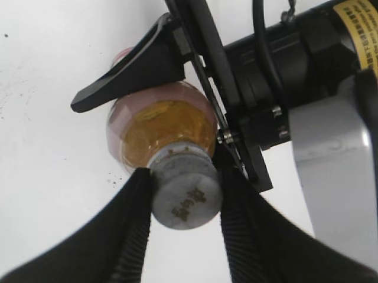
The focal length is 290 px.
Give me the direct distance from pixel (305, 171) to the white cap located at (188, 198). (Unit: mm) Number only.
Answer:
44
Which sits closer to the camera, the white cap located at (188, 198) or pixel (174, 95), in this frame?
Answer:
white cap located at (188, 198)
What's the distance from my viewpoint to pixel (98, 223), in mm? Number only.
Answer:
79
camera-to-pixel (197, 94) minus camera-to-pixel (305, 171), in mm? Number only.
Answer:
68
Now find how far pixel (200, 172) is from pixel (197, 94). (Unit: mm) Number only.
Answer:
71
